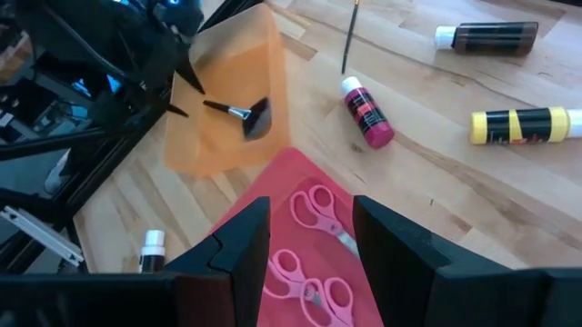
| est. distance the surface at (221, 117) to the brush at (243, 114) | 4.9 centimetres. |
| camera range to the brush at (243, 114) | 48.4 centimetres. |
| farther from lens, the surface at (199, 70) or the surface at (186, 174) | The surface at (199, 70). |
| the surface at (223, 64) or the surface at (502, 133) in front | The surface at (502, 133). |
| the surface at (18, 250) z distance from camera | 60.3 centimetres. |
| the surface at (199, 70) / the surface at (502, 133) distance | 50.8 centimetres. |
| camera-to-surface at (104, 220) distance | 54.6 centimetres. |
